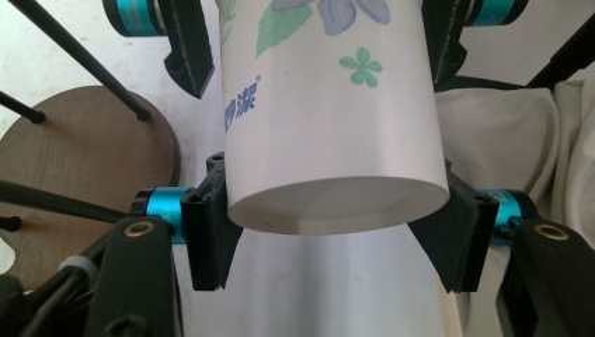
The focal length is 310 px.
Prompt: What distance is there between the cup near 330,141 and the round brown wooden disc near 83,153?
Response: 18.3 centimetres

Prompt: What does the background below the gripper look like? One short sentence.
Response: It's a pale whitish surface with a round brown disc on the left and light cloth on the right.

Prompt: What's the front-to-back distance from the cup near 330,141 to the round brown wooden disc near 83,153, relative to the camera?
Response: 12.5 centimetres

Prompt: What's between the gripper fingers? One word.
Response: Cup

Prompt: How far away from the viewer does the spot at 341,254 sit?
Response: 17.7 centimetres

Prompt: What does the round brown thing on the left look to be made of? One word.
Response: Wood

